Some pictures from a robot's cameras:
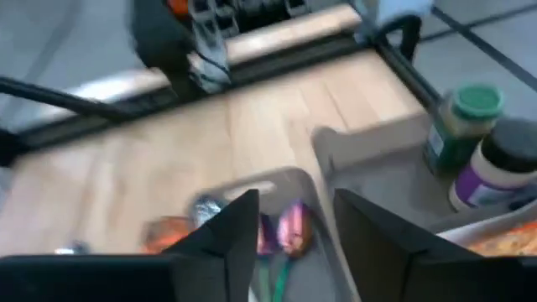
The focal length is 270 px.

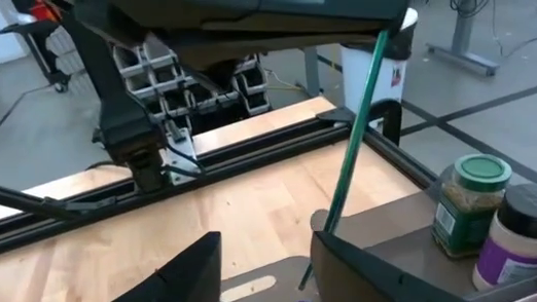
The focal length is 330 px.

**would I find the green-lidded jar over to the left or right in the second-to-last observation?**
right

